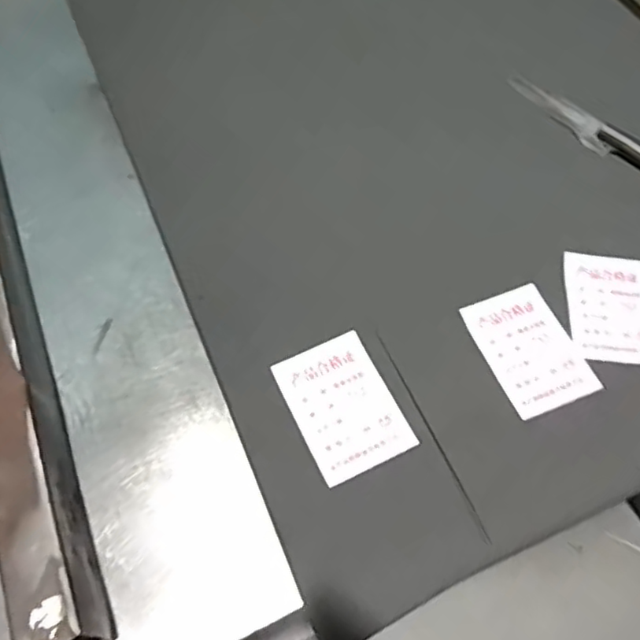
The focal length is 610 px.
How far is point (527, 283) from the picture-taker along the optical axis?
53.2 centimetres

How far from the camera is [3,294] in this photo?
1.621 ft

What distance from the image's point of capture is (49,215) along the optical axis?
2.068 ft

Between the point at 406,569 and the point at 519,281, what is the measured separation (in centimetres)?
26.1

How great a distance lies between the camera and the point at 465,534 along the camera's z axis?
16.62 inches

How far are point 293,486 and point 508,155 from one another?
327mm

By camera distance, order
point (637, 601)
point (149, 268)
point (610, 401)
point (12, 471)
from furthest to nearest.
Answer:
point (637, 601) > point (149, 268) > point (610, 401) > point (12, 471)

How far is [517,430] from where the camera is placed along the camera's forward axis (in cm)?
46.5

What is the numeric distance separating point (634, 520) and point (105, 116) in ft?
4.235

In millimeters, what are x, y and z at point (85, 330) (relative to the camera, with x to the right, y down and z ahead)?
(-219, 9, 569)

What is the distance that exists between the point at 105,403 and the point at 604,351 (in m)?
0.428

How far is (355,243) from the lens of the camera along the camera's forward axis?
516mm

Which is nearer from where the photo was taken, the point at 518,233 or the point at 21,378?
the point at 21,378

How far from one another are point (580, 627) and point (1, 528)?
1247 mm

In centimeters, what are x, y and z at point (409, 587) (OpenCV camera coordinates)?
(6.0, 18.0, 41.2)

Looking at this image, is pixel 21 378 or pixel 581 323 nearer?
pixel 21 378

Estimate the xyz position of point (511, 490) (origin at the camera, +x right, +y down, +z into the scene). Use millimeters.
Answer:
(139, 123, 441)

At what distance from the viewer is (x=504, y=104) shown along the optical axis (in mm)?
513

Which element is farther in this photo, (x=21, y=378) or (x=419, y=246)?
(x=419, y=246)

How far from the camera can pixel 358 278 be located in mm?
514

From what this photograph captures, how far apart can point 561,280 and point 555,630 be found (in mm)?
1041

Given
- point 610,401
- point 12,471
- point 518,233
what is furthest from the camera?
point 518,233

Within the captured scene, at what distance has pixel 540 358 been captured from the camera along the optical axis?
0.498 metres
